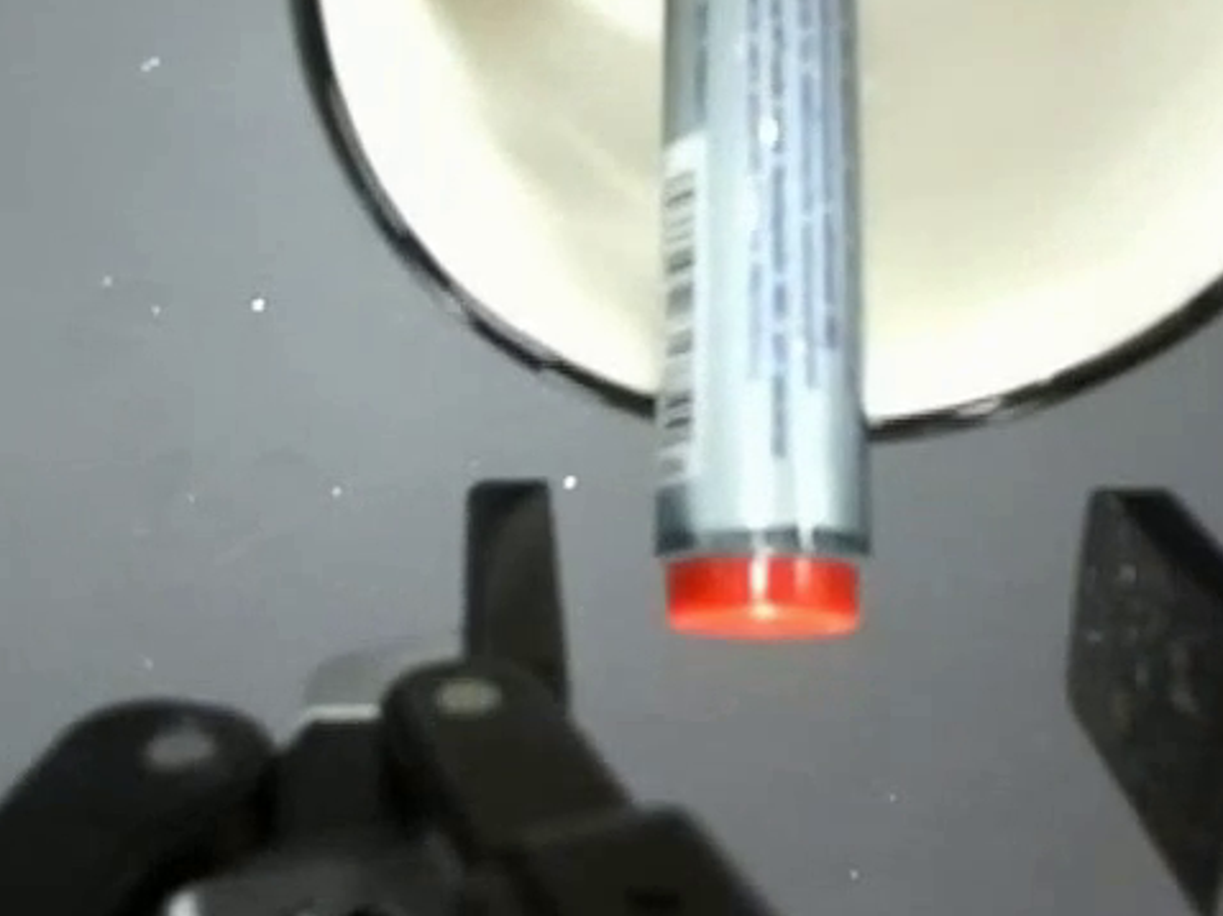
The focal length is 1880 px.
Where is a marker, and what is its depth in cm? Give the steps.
Location: (758, 518)
Edges: (666, 44), (853, 44)
Span in the image = 853 - 666 = 187 px
Physical span ≈ 1.7 cm
Depth = focal length × physical span / span in the image = 1880 × 1.7 / 187 = 17.1 cm
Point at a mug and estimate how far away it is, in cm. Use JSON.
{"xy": [1055, 24], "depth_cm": 18.7}
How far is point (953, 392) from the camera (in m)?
0.18
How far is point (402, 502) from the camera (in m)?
0.30
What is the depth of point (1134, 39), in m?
0.18
